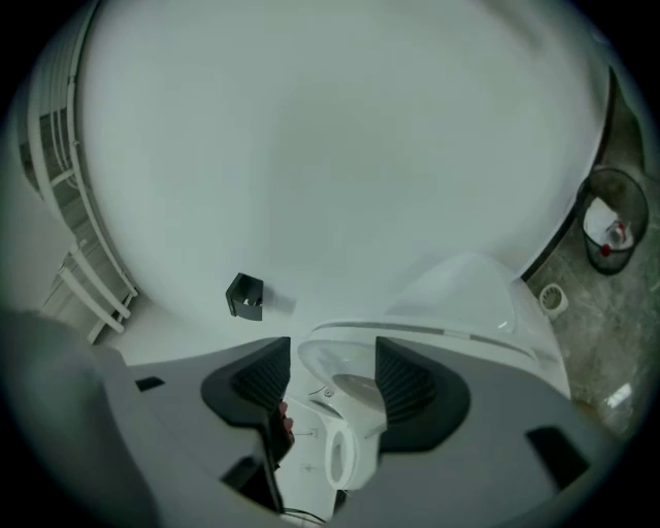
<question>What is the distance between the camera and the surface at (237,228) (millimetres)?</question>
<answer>412 millimetres</answer>
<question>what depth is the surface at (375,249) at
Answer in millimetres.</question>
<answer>402 millimetres</answer>
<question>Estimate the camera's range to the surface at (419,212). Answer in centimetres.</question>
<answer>32.4 centimetres</answer>
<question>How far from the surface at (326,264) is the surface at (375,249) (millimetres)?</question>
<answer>149 millimetres</answer>
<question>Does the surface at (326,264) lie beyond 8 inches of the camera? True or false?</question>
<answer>true</answer>
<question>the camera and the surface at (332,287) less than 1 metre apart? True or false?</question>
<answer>true</answer>
